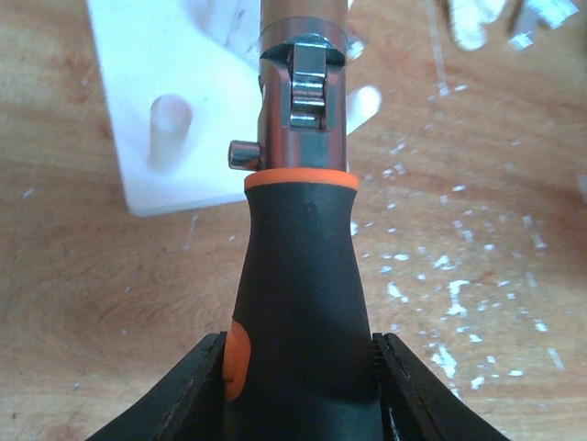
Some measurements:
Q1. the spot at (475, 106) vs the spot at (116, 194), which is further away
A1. The spot at (475, 106)

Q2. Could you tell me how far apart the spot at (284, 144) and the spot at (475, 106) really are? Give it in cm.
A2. 26.7 centimeters

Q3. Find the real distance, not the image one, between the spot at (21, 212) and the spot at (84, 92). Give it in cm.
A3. 6.6 centimeters

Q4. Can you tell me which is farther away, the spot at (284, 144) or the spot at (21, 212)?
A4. The spot at (21, 212)

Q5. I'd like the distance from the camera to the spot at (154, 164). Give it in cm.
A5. 17.0 centimeters

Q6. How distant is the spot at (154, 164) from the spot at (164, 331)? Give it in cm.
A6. 8.0 centimeters

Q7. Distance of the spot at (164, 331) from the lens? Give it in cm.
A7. 17.3 centimeters

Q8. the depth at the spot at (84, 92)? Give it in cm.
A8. 17.8 centimeters

